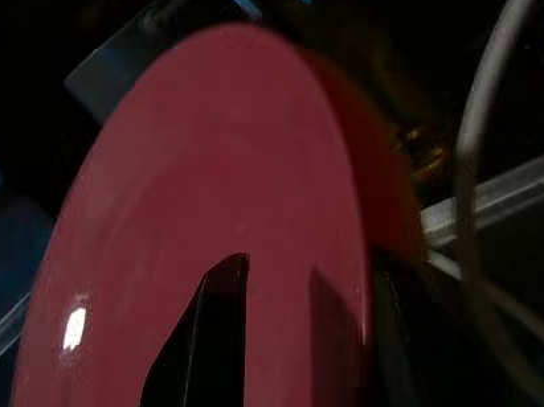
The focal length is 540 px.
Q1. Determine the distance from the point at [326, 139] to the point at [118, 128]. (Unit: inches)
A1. 6.1 in

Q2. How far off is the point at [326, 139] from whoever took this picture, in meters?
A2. 0.121 m

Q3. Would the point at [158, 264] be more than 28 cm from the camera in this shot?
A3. no

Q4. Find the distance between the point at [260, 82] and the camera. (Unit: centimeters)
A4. 16.0 cm

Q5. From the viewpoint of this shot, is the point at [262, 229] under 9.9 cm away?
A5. no

